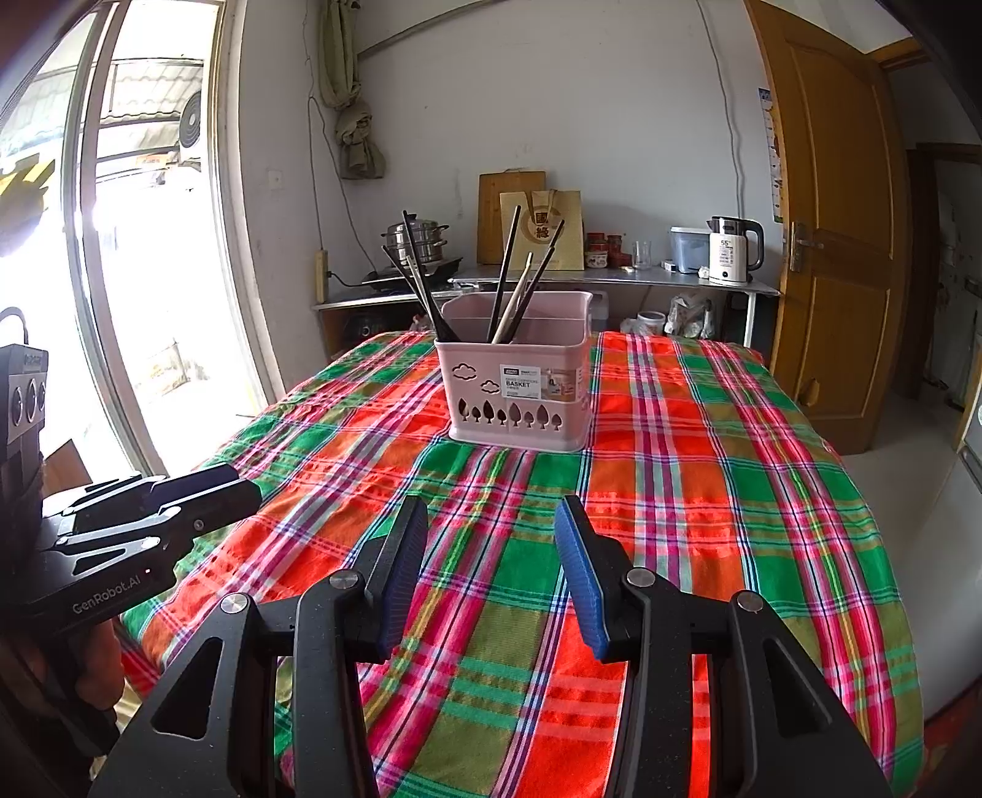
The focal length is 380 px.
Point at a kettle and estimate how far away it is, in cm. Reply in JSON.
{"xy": [728, 242], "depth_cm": 98.2}
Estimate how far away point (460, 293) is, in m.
1.31
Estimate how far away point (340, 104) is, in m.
1.26
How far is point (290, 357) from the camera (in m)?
1.43
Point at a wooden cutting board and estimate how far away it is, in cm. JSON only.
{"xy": [499, 184], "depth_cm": 149.1}
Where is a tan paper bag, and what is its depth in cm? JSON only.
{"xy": [550, 206], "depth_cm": 126.8}
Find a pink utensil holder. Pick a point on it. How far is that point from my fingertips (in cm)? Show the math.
Where the fingertips would meet: at (491, 516), depth ≈ 12.9 cm
Pink utensil holder: at (520, 395), depth ≈ 36.2 cm
Ahead = object depth − fingertip depth = 36.2 − 12.9 = 23.3 cm
Right of the fingertips ≈ 2.9 cm
Down from the fingertips ≈ -5.3 cm
Distance = √(ahead² + right² + down²) = √(23.3² + 2.9² + (-5.3)²) = 24.1 cm
